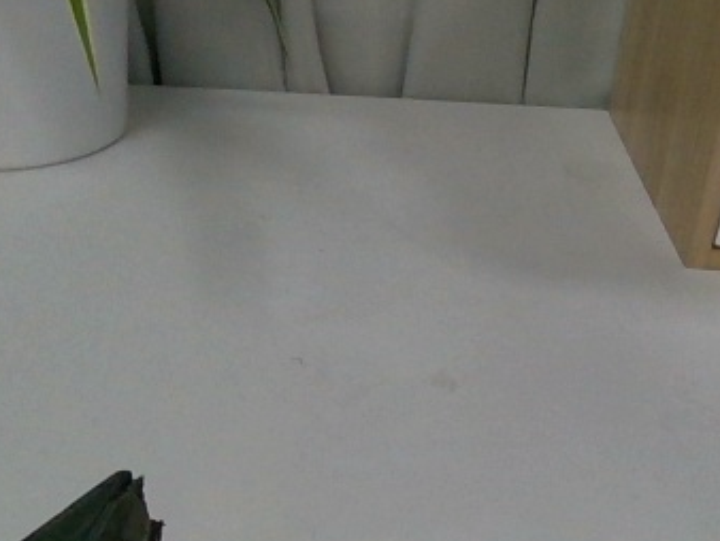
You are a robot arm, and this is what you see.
distance from camera to the point at (544, 448)?
A: 32.4cm
B: 68.8cm
A
the depth at the point at (459, 284)?
A: 92.1cm
B: 43.5cm
C: 63.3cm
D: 134.1cm
B
how far away is the point at (427, 358) from the camera in this shot
A: 17.6cm
B: 25.8cm
C: 37.7cm
C
The point at (356, 354) and the point at (603, 280): which one is nearer to the camera?
A: the point at (356, 354)
B: the point at (603, 280)
A
Camera distance of the point at (427, 165)?
A: 36.6cm
B: 57.3cm
B
How far into the scene is the point at (177, 139), counting from the camera?
A: 153.9cm
B: 96.3cm
C: 60.2cm
C
